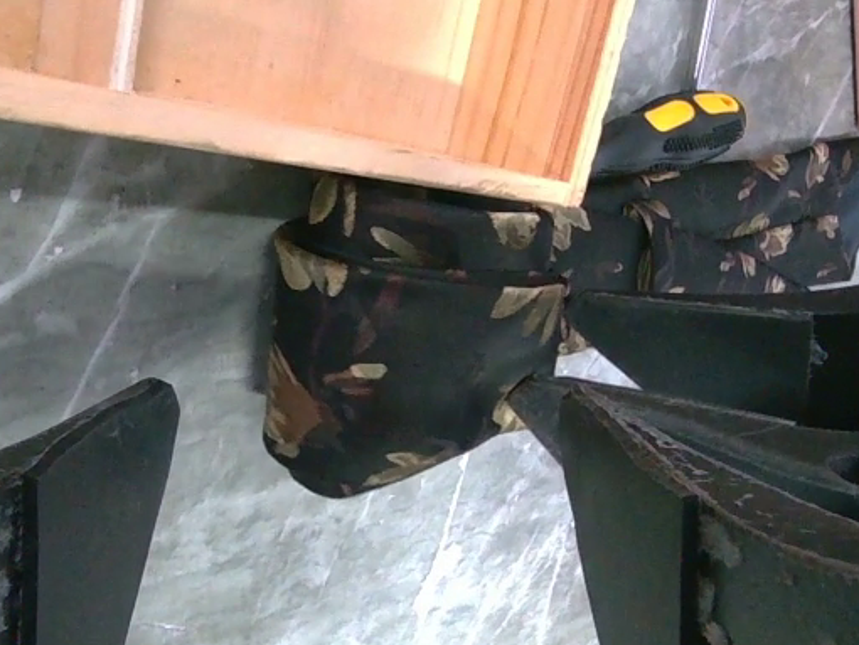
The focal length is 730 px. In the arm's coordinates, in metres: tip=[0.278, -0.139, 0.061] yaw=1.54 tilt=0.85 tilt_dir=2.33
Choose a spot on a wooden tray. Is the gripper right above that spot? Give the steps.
Wooden tray: at (362, 37)
Going straight down, the gripper lands at: (304, 361)
Gap right in the picture: about 0.033 m
Gap up in the picture: about 0.071 m
Picture right, in the arm's axes = (cos(yaw), sin(yaw)) = (cos(1.54), sin(1.54)) = (0.031, 1.000)
Picture up, in the arm's axes = (-sin(yaw), cos(yaw)) = (-1.000, 0.031)
Move = gap right * picture right + gap up * picture up = 0.033 * (0.031, 1.000) + 0.071 * (-1.000, 0.031) = (-0.070, 0.035) m
Target = tip + move = (0.278, -0.139) + (-0.070, 0.035) = (0.208, -0.104) m
Length of the move = sqrt((-0.070)^2 + 0.035^2) = 0.078 m
Lined up (within 0.02 m)? 0.078 >= 0.02, so no
